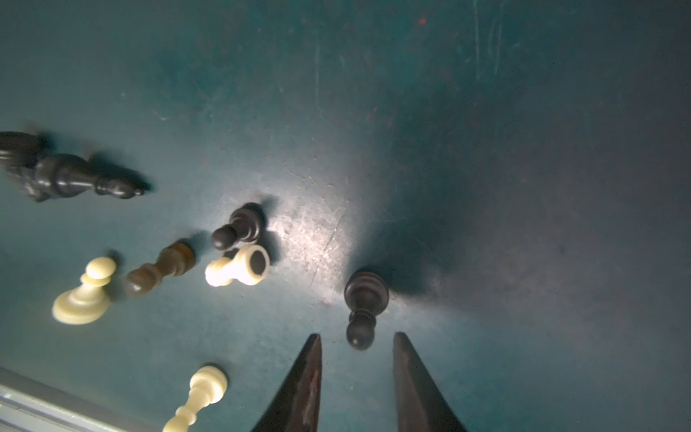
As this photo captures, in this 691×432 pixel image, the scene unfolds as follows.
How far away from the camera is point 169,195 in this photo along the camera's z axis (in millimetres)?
127

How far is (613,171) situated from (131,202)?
0.23 m

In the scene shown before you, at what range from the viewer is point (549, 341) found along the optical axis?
0.12 metres

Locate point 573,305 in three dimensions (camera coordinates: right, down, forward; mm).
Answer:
(101, 39, 110)

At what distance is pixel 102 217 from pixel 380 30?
0.17m

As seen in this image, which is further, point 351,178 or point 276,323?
point 276,323

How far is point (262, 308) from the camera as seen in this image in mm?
136

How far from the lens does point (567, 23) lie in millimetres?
85

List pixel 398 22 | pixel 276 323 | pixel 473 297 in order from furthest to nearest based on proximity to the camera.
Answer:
pixel 276 323, pixel 473 297, pixel 398 22

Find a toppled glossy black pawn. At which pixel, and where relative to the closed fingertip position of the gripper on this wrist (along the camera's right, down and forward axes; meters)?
(364, 299), offset (0.006, -0.015, 0.009)

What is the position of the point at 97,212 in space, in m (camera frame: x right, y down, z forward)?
(-0.143, 0.000, 0.137)

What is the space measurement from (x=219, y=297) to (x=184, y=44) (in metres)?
0.12

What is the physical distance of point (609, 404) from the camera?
0.12 meters

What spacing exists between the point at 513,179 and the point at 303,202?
0.300 ft

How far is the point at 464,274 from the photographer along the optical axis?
0.11m

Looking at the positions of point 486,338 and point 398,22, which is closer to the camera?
point 398,22

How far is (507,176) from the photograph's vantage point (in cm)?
10.0

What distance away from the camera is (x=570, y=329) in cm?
11.3
